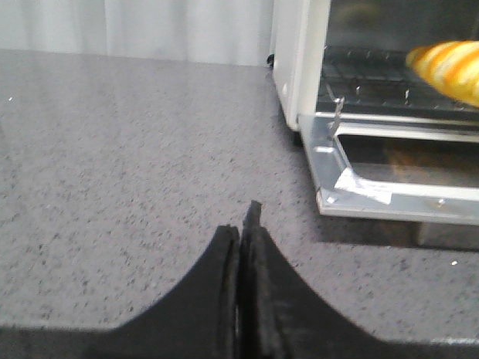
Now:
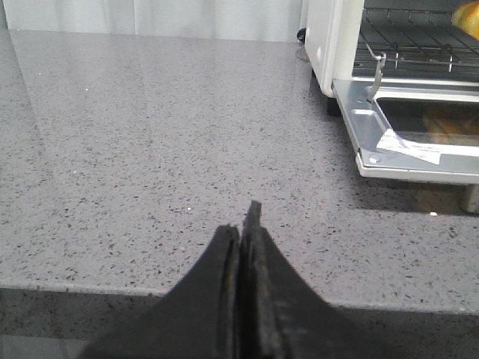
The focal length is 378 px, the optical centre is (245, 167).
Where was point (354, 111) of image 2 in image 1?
[316, 149]
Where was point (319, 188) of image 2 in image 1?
[284, 221]
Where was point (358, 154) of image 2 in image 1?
[318, 192]
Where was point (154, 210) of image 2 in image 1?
[126, 246]
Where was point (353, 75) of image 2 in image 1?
[316, 110]
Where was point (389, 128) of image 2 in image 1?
[347, 166]
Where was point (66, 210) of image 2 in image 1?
[40, 246]
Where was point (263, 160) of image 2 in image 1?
[233, 193]
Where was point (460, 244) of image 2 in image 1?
[410, 276]
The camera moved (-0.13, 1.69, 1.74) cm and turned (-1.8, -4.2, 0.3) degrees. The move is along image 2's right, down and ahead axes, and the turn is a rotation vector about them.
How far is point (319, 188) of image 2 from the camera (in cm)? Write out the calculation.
In image 1: (284, 221)
Lens distortion: small
Without the rotation = (284, 221) rotated by (1.8, 4.2, -0.3) degrees = (312, 209)
Disparity in y = 209 - 188 = 21 px
Pixels from centre = 209 - 167 = 42 px
Depth = (focal length * move down - pixels from centre * move ahead) / disparity = (378 * 1.69 - 42 * 1.74) / 21 = (638.82 - 73.08) / 21 = 565.74 / 21 = 26.9 cm
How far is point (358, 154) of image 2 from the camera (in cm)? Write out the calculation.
In image 1: (318, 192)
Lens distortion: small
Without the rotation = (318, 192) rotated by (1.8, 4.2, -0.3) degrees = (347, 180)
Disparity in y = 180 - 154 = 26 px
Pixels from centre = 180 - 167 = 13 px
Depth = (focal length * move down - pixels from centre * move ahead) / disparity = (378 * 1.69 - 13 * 1.74) / 26 = (638.82 - 22.62) / 26 = 616.2 / 26 = 23.7 cm
